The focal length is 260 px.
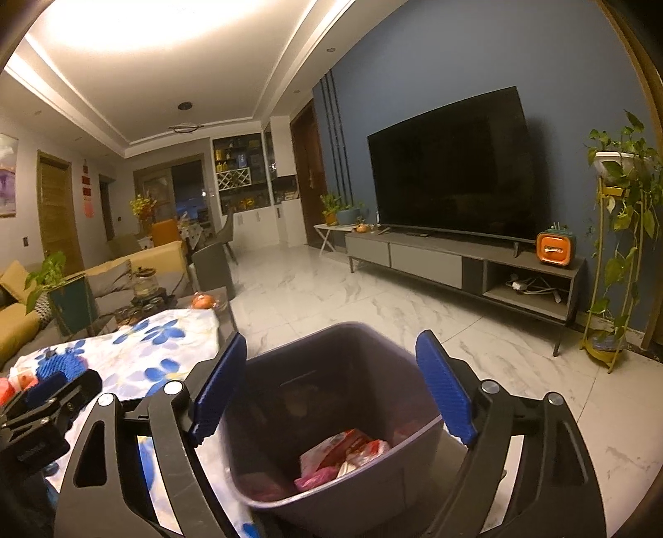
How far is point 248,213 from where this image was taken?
4737mm

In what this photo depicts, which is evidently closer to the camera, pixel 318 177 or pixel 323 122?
pixel 323 122

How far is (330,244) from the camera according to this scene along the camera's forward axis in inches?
134.85

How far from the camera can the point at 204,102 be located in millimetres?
2921

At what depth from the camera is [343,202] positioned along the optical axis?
309.0 centimetres

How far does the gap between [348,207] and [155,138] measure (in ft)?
13.279

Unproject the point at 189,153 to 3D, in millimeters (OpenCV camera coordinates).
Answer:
(-2790, -2332, 4101)

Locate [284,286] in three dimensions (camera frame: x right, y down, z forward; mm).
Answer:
(-447, 138, 2422)

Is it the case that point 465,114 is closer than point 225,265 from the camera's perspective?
Yes

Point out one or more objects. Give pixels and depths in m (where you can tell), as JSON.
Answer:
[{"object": "low grey cabinet", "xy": [427, 258], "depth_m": 1.472}, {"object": "marble floor", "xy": [373, 298], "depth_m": 1.808}, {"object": "dark grey trash bin", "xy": [331, 421], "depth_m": 0.383}, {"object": "television", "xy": [452, 165], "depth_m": 1.369}, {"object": "small orange radio-like box", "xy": [555, 248]}]

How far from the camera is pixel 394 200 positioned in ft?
6.504

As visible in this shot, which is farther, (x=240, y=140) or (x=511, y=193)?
(x=240, y=140)

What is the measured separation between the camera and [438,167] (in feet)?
4.834

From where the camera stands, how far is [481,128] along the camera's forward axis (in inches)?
42.38

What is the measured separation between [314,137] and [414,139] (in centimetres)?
229.5

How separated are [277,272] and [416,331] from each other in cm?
202.6

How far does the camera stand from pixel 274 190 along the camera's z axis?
472.6cm

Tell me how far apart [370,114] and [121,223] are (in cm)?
490.0
